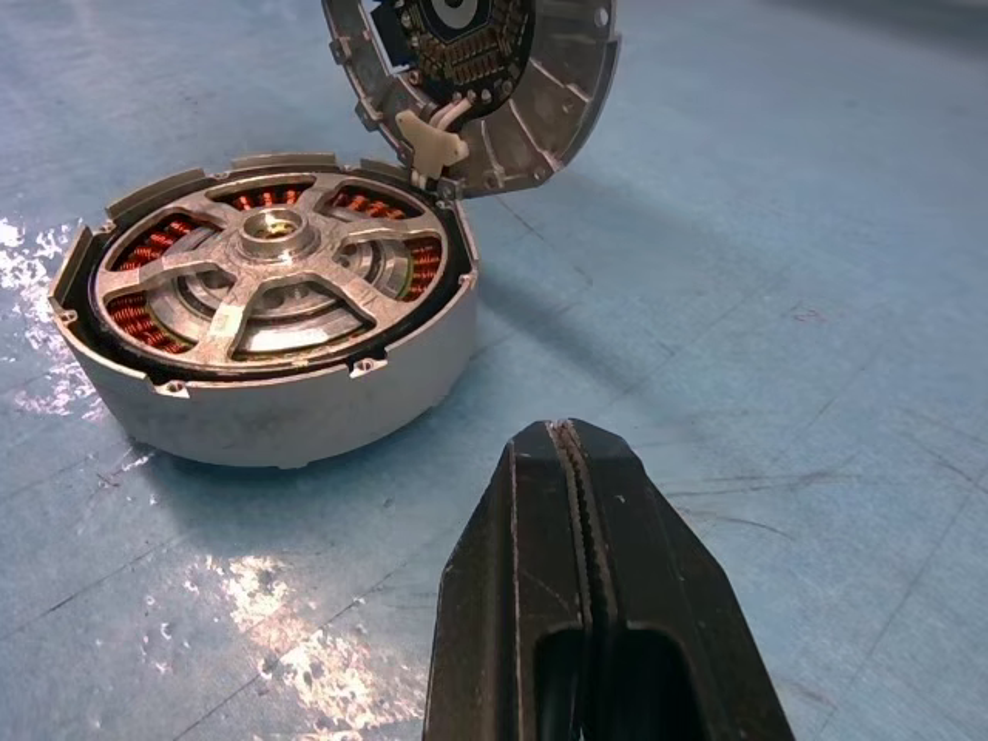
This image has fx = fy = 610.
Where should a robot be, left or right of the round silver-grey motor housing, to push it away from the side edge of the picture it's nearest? left
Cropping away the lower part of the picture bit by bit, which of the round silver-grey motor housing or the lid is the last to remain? the lid
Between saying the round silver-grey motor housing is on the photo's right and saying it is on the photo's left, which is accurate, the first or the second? the second
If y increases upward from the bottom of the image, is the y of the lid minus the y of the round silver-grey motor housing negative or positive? positive
